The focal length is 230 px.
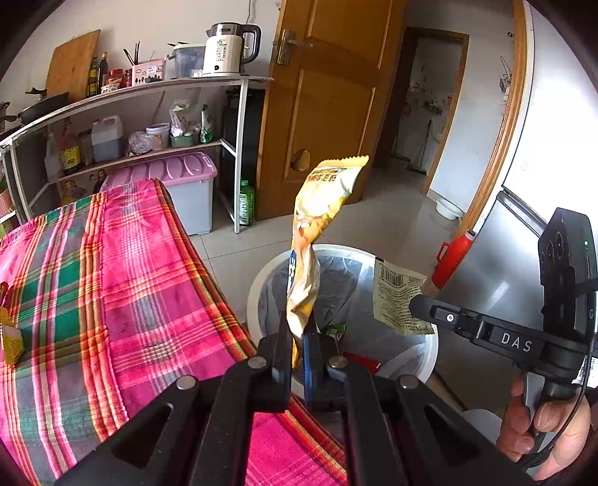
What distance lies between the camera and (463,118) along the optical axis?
4.761 feet

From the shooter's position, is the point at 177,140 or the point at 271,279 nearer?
the point at 271,279

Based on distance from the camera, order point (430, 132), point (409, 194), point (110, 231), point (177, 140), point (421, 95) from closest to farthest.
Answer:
point (110, 231) → point (177, 140) → point (409, 194) → point (421, 95) → point (430, 132)

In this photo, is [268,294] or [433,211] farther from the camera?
[433,211]

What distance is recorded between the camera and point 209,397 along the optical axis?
0.062 meters

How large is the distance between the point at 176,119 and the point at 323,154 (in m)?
0.767

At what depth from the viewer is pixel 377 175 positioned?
223.6 centimetres

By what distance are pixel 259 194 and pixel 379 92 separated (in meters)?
0.936

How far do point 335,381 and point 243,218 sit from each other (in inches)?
42.75

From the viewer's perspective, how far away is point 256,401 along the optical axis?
0.063 metres

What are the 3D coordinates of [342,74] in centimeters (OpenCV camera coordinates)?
(22.9, -89.9, 85.2)

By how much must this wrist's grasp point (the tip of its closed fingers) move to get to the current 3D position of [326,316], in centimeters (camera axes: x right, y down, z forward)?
(5.6, 7.5, 28.3)

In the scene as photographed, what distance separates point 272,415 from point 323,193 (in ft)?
0.453

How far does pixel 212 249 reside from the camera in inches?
38.73

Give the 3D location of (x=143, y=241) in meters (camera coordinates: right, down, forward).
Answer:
(-0.179, -0.019, 0.229)

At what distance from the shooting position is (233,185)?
3.529ft

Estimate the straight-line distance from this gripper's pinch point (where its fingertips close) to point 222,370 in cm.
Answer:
7.0

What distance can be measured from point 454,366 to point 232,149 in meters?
1.205

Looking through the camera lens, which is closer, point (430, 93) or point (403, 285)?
point (403, 285)

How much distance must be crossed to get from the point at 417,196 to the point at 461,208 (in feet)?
1.604

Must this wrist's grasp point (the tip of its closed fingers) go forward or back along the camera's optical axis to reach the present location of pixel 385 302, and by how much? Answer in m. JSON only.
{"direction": "forward", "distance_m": 0.036}

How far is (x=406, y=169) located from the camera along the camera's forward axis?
2782 mm

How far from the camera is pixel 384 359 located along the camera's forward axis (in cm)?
31.9

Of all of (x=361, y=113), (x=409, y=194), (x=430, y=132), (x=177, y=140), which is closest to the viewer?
(x=177, y=140)

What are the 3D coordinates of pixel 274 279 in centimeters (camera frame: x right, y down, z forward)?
(-2.7, 2.9, 29.6)

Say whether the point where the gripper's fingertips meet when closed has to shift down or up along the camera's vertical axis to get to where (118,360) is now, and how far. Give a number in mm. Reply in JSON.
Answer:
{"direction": "down", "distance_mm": 45}

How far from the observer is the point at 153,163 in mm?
888
